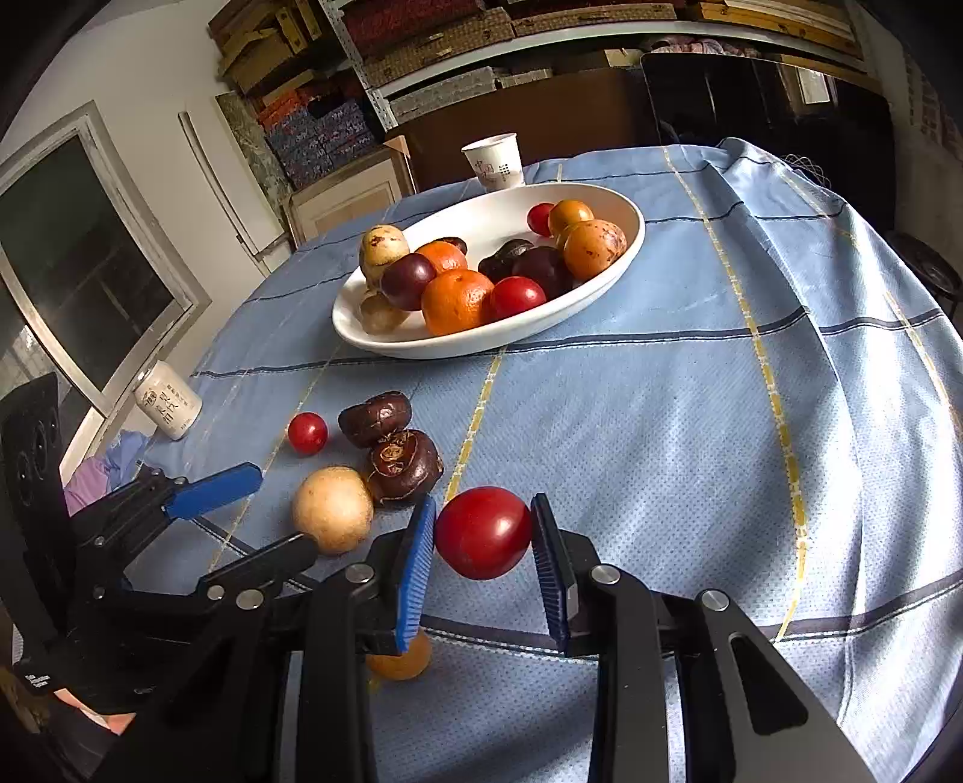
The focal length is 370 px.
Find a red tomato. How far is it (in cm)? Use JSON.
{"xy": [483, 531], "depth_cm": 10.8}
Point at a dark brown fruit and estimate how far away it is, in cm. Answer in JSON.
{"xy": [366, 422], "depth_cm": 18.6}
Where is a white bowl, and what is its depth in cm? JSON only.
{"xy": [486, 221], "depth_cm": 35.0}
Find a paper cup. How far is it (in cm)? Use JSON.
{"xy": [496, 161], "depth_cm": 38.2}
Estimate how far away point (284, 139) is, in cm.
115.2
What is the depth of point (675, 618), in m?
0.066
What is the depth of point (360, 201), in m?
1.223
